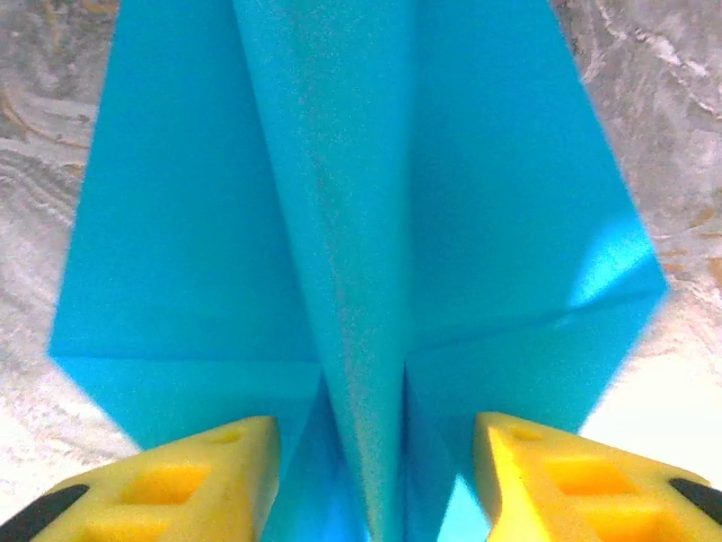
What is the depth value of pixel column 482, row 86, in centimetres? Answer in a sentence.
Relative to the camera, pixel column 482, row 86 sits at a depth of 9.5 cm.
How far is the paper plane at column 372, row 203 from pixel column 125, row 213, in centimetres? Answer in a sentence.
The distance from the paper plane at column 372, row 203 to pixel column 125, row 213 is 5.6 cm.
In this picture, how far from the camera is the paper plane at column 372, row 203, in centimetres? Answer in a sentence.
The paper plane at column 372, row 203 is at a depth of 9.4 cm.
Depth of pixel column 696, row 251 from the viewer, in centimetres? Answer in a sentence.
In camera coordinates, pixel column 696, row 251 has a depth of 10.0 cm.
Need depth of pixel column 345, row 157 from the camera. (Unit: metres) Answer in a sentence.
From the viewpoint of this photo, pixel column 345, row 157 is 0.091 m away.
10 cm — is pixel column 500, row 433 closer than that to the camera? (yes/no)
Yes.
